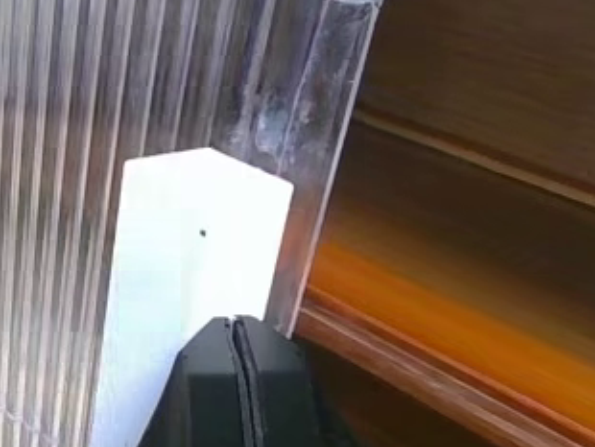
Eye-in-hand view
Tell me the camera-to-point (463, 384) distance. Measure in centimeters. ~11.8 cm
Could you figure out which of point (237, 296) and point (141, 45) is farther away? point (141, 45)
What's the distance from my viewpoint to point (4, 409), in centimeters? ~15.9 cm
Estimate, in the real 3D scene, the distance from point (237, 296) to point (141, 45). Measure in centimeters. ~4.7 cm
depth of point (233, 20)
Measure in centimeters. ~10.9 cm
